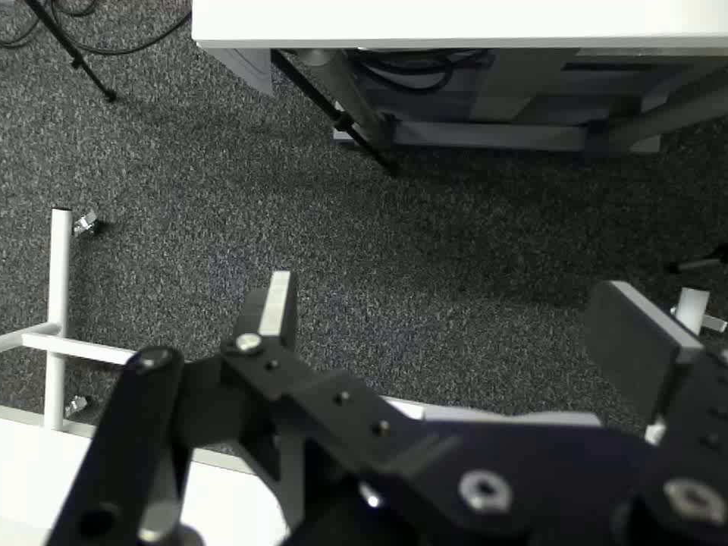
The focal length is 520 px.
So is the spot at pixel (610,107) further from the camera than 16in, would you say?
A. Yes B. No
A. Yes
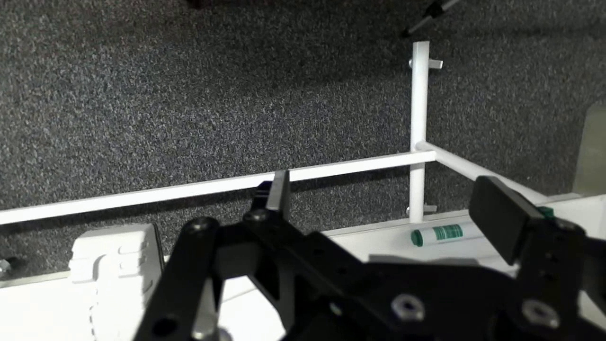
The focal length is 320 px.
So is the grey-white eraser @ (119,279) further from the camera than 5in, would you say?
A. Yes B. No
A. Yes
